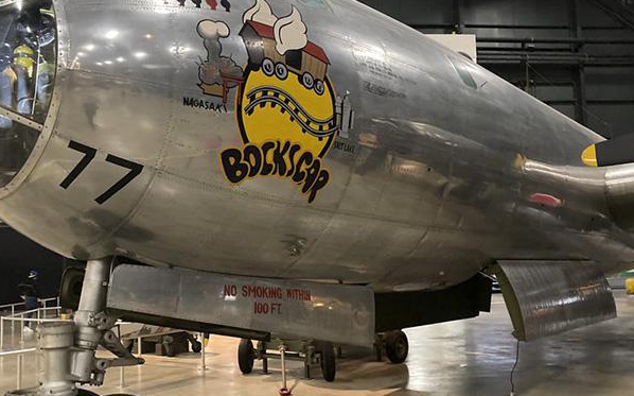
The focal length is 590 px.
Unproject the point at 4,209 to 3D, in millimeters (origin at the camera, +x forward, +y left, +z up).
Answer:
(3531, 1905, -71)

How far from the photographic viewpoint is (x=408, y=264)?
5.52 metres

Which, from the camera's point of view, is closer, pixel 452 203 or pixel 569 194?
pixel 452 203

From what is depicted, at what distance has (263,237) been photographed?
4.13 meters

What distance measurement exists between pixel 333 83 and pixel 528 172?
3151mm

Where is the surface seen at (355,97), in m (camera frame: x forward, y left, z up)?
(4.34, -0.28, 0.73)

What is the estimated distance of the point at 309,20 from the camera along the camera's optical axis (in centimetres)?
428

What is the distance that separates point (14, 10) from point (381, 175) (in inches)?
106

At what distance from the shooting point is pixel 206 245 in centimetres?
397

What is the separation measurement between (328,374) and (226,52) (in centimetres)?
659

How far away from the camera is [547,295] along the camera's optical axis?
6.75m

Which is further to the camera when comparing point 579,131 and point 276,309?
point 579,131

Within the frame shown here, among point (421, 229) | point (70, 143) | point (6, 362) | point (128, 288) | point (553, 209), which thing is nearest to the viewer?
point (70, 143)

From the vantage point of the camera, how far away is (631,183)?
774 cm

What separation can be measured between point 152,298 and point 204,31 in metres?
1.77

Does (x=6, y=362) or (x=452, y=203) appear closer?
(x=452, y=203)

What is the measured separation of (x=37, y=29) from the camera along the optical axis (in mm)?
3234

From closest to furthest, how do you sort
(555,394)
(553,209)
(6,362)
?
(553,209), (555,394), (6,362)

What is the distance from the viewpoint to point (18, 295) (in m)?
21.2

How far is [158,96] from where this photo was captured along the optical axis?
3.43 metres

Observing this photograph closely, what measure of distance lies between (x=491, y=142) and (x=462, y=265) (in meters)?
1.36

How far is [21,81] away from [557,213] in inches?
238

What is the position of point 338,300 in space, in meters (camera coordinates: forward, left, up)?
(4.74, -0.17, -0.83)
